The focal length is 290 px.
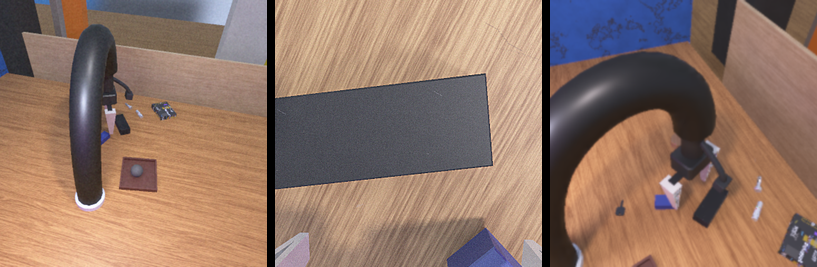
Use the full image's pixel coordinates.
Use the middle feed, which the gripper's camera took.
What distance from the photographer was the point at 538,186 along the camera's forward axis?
0.159 meters

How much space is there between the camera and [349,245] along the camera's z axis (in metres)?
0.171

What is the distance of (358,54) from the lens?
155 mm

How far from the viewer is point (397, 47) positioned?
15.3cm

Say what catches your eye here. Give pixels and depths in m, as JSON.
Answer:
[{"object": "box", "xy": [377, 131], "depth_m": 0.130}]

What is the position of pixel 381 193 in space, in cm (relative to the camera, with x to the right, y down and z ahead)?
(-1.6, 3.5, 16.5)

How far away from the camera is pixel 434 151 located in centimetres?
12.9

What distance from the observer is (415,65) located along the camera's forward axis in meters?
0.154

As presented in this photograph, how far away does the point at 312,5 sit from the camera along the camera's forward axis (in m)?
0.153

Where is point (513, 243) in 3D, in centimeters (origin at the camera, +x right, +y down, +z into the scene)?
(6.2, 6.5, 16.5)

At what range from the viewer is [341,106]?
0.129 m
